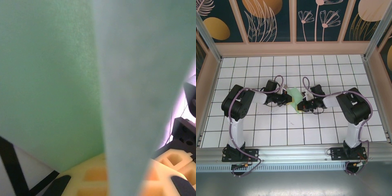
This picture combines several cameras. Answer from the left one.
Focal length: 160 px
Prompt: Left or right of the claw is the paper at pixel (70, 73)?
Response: left

